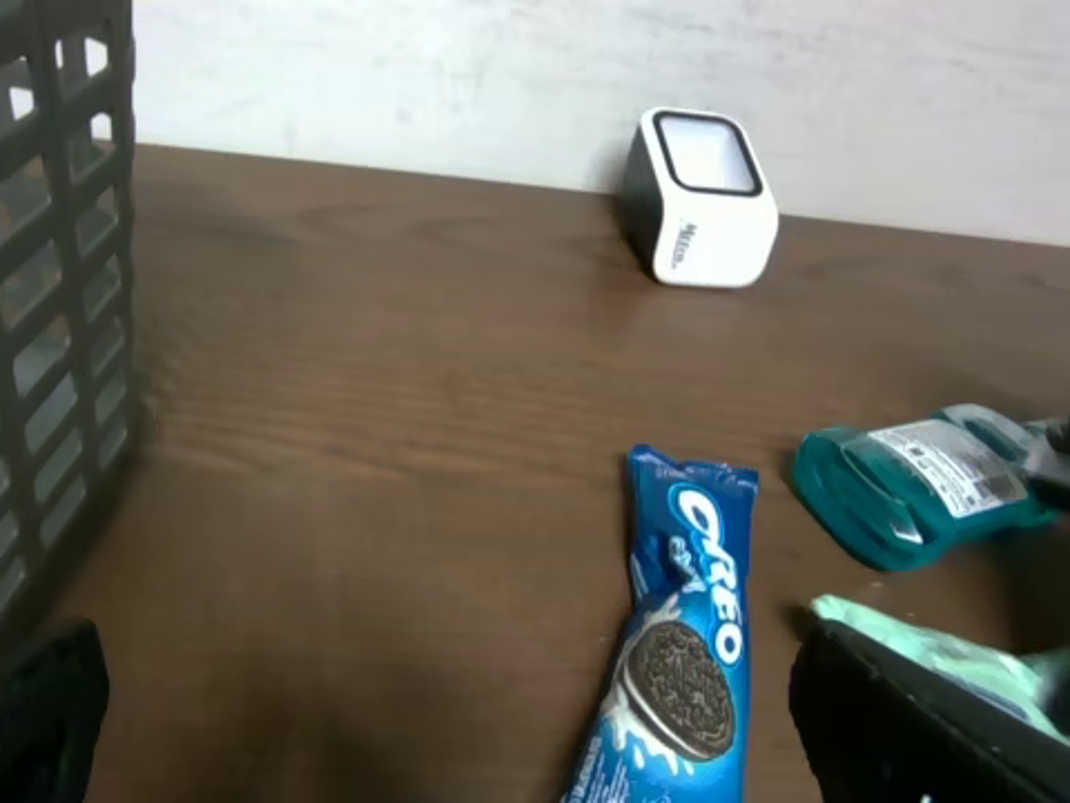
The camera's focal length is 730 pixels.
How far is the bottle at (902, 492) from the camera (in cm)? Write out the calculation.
True size: about 10.2 cm
Edges: (810, 509), (1018, 471)
Size in pixels = sqrt((1018 - 810)^2 + (509 - 471)^2) = 211 px
Depth = focal length * true size / size in pixels = 730 * 10.2 / 211 = 35.3 cm
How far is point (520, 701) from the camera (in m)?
0.27
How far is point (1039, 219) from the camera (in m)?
0.67
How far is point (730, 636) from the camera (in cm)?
26.5
